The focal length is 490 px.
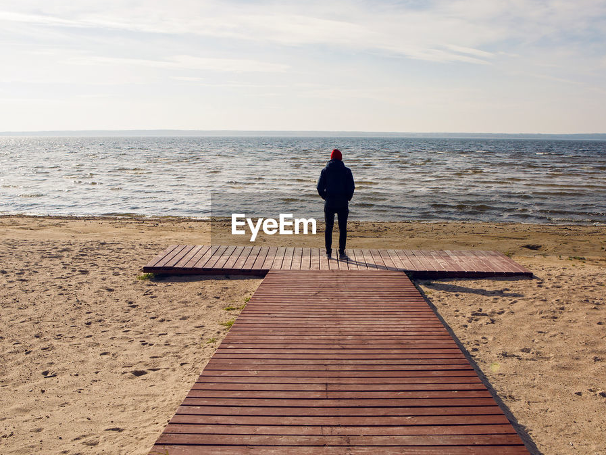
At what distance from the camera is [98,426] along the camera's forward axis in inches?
173

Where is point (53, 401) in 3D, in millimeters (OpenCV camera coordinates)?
(-2345, 1643, 4850)

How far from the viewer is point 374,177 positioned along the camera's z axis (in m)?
31.2

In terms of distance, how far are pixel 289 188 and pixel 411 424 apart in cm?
2267

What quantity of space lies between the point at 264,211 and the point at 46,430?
15401mm

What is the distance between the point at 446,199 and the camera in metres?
21.8

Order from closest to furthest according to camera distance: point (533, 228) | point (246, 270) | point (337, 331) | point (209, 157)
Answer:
point (337, 331), point (246, 270), point (533, 228), point (209, 157)

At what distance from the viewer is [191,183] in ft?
95.7

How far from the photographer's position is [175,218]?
18.1 metres

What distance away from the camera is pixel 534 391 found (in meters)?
4.79

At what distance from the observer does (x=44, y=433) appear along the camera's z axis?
4314 millimetres

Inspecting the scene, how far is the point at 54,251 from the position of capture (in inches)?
443

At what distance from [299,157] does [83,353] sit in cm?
5044

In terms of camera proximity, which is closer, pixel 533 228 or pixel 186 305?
pixel 186 305

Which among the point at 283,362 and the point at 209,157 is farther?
the point at 209,157

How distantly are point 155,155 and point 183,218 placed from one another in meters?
46.5

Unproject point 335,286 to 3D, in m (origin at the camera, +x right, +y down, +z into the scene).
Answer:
(0.53, 0.94, 7.79)

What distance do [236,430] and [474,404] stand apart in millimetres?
1919

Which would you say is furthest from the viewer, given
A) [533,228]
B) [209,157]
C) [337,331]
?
[209,157]

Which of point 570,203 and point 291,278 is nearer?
point 291,278

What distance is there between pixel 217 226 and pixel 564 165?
37.1 metres

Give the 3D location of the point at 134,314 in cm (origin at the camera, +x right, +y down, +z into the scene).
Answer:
(-239, 125, 724)

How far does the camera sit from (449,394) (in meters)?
4.13
